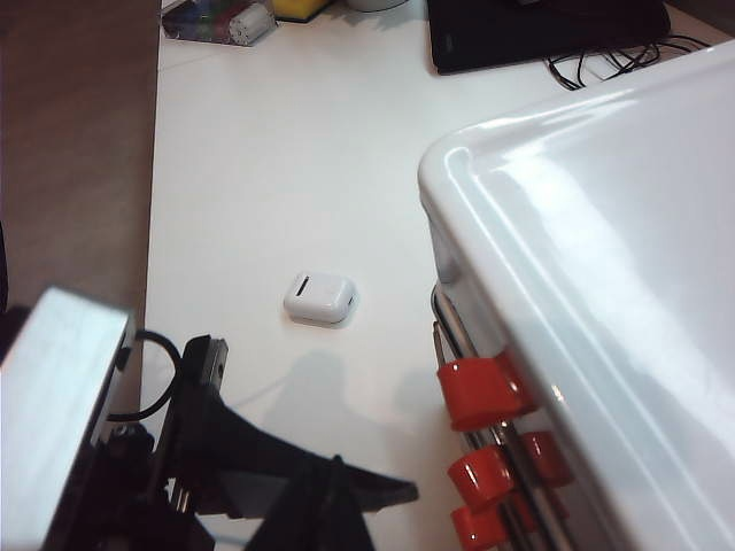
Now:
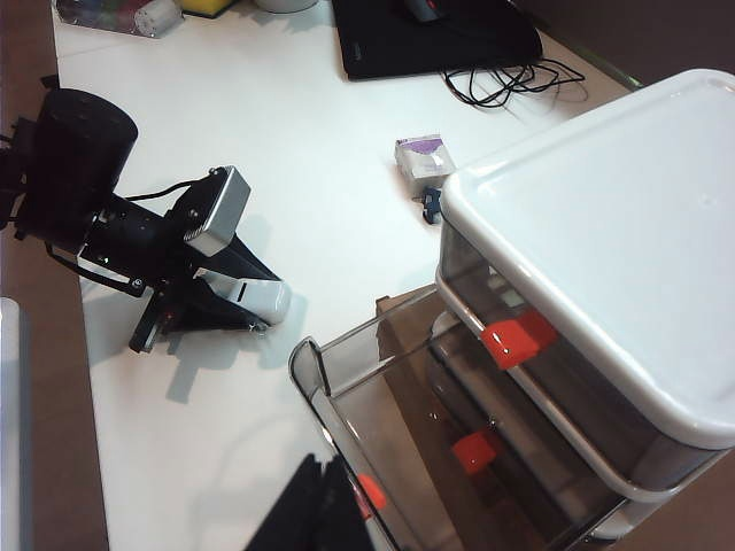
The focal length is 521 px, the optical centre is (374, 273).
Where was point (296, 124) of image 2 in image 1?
[378, 124]
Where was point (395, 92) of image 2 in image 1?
[489, 84]
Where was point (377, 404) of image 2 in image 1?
[440, 447]
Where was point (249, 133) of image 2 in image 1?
[328, 136]
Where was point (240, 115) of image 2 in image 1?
[321, 117]
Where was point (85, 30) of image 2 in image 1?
[186, 43]
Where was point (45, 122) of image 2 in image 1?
moved
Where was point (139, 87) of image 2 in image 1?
[228, 95]
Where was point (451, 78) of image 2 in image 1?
[556, 64]
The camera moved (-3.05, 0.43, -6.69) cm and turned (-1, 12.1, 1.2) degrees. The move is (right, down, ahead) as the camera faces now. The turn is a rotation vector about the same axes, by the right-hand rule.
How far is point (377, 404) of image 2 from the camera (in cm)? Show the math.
Match in image 1: (440, 447)
Lens distortion: small
Corrected for the turn = (440, 447) rotated by (1, -12.1, -1.2) degrees = (333, 436)
Parallax in x = 333 - 377 = -44 px
Pixels from centre = 333 - 374 = -41 px
Depth = (focal length · move right - pixels from centre · move ahead) / parallax = (521 · (-3.05) - (-41) · (-6.69)) / (-44) = (-1589.05 - 274.29) / (-44) = -1863.34 / (-44) = 42.3 cm
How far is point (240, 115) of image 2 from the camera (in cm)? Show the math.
Match in image 1: (321, 117)
Lens distortion: small
Corrected for the turn = (321, 117) rotated by (1, -12.1, -1.2) degrees = (201, 102)
Parallax in x = 201 - 240 = -39 px
Pixels from centre = 201 - 374 = -173 px
Depth = (focal length · move right - pixels from centre · move ahead) / parallax = (521 · (-3.05) - (-173) · (-6.69)) / (-39) = (-1589.05 - 1157.37) / (-39) = -2746.42 / (-39) = 70.4 cm
